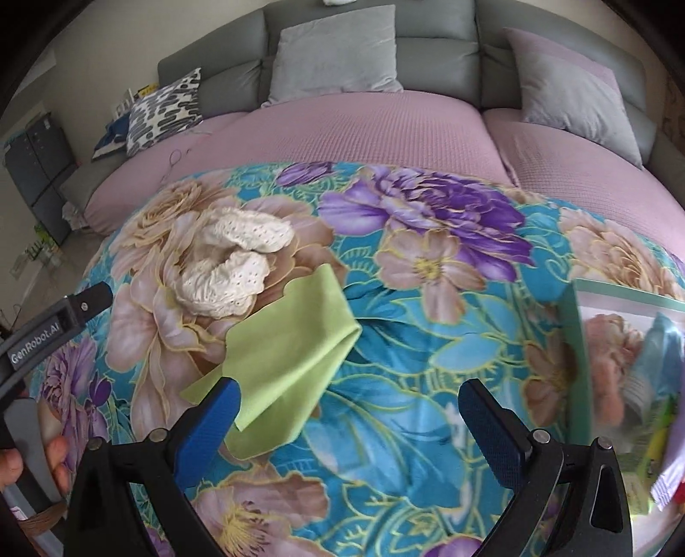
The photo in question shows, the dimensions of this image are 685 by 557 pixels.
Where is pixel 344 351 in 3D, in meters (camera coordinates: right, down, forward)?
(-0.002, 0.029, 0.154)

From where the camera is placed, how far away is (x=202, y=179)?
34.4cm

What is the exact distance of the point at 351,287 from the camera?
0.19 m

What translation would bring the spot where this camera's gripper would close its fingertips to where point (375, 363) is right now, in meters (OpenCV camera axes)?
(0.016, 0.000, 0.026)

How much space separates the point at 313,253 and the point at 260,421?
0.14m

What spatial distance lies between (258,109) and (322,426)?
827mm

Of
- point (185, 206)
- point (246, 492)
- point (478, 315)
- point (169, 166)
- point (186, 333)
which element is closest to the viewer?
point (246, 492)

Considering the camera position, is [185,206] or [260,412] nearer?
[260,412]

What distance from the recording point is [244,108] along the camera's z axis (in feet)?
2.54

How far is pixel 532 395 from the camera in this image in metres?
0.13

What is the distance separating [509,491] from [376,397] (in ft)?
0.34

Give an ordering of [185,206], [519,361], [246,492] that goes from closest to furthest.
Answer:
[246,492] → [519,361] → [185,206]

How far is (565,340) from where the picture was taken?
0.445ft

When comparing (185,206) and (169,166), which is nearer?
(185,206)

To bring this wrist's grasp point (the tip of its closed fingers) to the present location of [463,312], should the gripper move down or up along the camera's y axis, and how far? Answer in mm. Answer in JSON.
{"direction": "up", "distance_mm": 30}

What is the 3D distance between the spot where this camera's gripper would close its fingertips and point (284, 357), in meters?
0.04

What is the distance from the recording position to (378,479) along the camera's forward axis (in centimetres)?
11.8

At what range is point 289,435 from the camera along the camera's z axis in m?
0.13

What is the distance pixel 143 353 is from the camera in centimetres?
18.1

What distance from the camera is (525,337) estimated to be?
0.15 metres

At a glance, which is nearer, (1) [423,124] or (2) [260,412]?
(2) [260,412]

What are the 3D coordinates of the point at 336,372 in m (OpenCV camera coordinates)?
(-0.007, 0.042, 0.155)

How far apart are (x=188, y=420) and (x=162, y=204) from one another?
39.9 centimetres

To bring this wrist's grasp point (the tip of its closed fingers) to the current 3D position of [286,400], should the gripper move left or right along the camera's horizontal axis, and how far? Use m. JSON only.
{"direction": "left", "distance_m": 0.035}

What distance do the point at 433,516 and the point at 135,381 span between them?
9.59 inches

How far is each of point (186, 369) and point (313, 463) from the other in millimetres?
118

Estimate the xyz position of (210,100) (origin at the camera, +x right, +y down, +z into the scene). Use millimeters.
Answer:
(-568, -837, 741)
